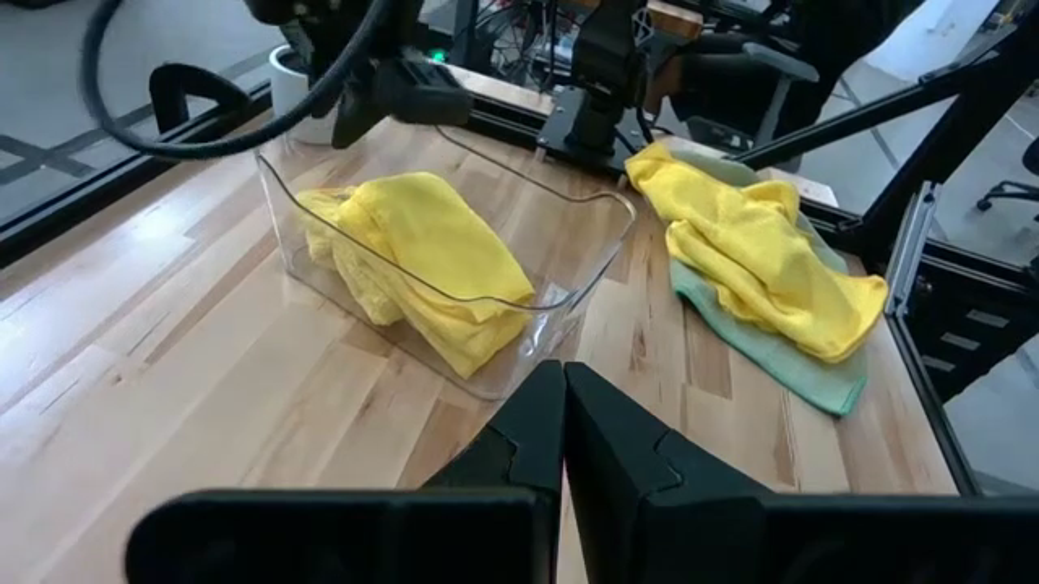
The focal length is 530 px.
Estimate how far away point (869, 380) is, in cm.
47.3
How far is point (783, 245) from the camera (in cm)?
49.3
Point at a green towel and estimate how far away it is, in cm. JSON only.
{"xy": [828, 383], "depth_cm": 45.2}
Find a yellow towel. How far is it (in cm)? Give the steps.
Location: (737, 240)
Edges: (658, 144), (855, 347)
Size in pixels = √((855 − 658)² + (347 − 144)²) = 283 px
Actual size ≈ 28.4 cm
Distance = focal length × actual size / size in pixels = 530 × 28.4 / 283 = 53.2 cm
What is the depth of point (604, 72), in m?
0.590
